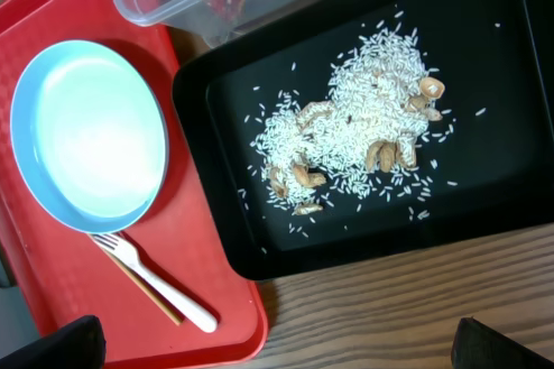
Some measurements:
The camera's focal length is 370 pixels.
Estimate the left/right move needed to align the gripper with the fork at column 110, row 241. Relative to the jaws, the side-to-side position of the fork at column 110, row 241 is 180 millimeters to the left.
Which way, and how far, should the hand shift sideways to be centered on the chopstick? To be in line with the chopstick, the fingertips should slide 133 millimeters to the left.
How far forward, along the gripper's axis, is the black tray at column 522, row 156 from the tips of the jaws? Only counting the approach direction, the black tray is forward of the fingertip plane by 182 millimeters.
how far forward along the gripper's pointing direction is the chopstick relative to the finger tips Moving straight along its axis, the tool tip reaches the level of the chopstick after 233 millimeters.
